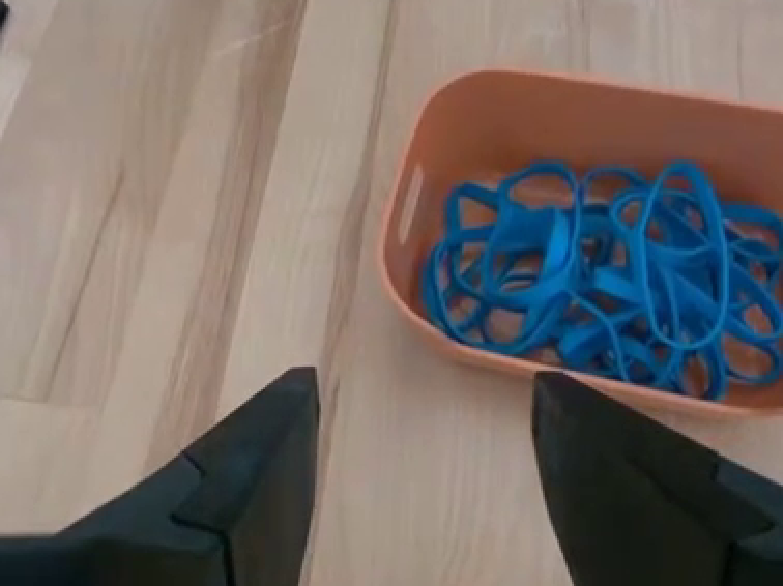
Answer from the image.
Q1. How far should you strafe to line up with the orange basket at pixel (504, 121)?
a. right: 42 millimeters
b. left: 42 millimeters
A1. a

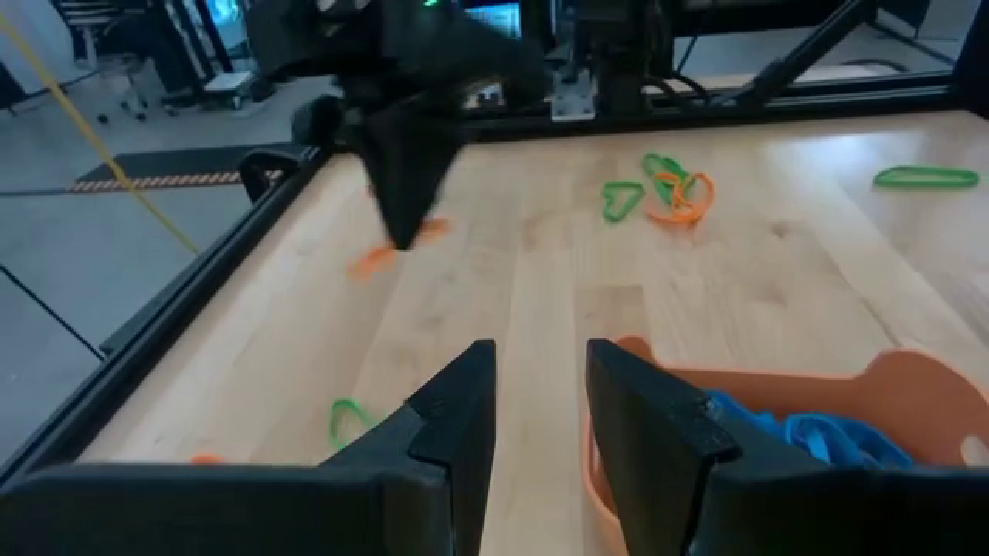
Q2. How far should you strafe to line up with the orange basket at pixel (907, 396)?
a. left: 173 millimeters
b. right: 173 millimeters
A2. b

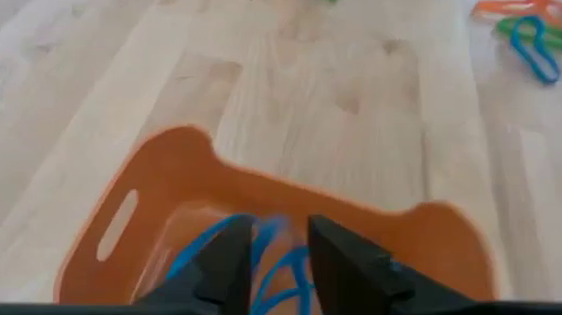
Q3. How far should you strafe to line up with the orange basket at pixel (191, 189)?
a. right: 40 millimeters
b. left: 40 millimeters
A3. b

